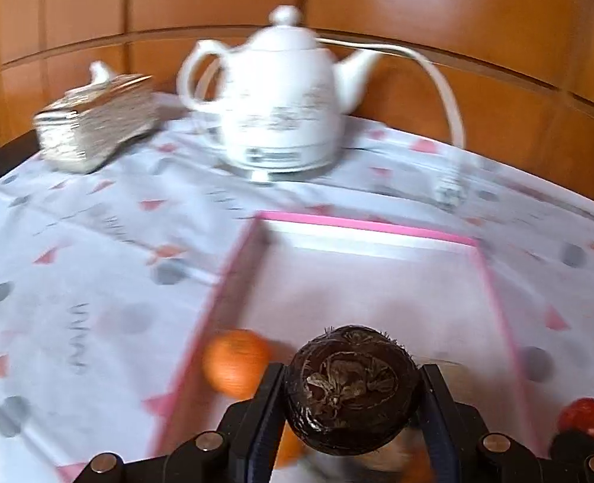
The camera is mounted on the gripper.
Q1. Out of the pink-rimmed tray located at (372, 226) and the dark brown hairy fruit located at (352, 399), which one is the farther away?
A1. The farther one is the pink-rimmed tray.

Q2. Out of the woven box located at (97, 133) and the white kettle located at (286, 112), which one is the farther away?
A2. The farther one is the woven box.

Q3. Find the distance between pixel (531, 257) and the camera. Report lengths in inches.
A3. Approximately 12.1 inches.

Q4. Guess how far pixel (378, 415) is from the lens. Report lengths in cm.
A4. Estimated at 9.1 centimeters.

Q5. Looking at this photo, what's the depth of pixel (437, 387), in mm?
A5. Somewhere near 94 millimeters.

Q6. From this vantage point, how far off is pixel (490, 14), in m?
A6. Pixel (490, 14) sits about 0.354 meters away.

